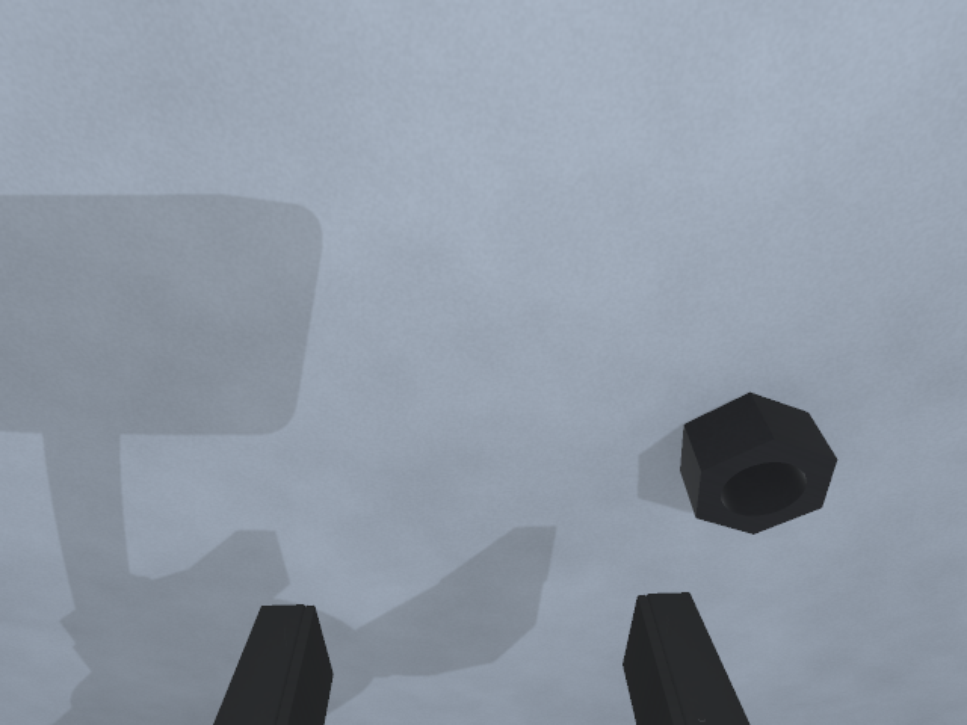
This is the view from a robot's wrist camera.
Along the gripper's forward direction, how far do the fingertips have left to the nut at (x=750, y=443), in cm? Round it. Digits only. 2
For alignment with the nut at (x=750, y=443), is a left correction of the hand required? no
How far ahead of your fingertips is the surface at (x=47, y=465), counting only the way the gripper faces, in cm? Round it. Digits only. 4
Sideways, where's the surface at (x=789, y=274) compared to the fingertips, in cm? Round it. right 6
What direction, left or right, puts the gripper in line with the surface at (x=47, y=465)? left
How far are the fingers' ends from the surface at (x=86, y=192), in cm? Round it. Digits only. 10
